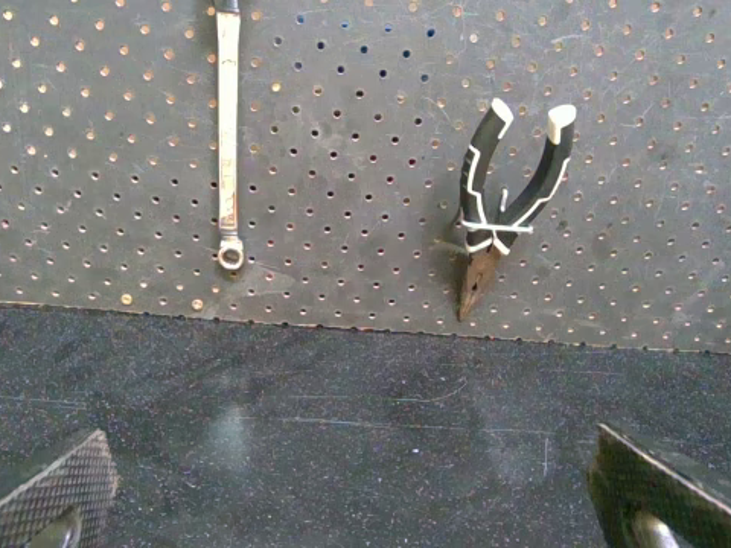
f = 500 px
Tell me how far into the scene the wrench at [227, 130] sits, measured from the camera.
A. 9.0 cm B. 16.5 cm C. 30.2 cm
C
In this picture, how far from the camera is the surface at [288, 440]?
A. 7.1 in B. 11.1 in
B
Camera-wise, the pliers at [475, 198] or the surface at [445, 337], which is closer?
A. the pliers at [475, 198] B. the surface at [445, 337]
A
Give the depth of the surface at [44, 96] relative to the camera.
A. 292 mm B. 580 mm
A
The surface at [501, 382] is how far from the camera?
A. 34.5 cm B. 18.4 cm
A
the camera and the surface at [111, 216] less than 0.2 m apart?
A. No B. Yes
A
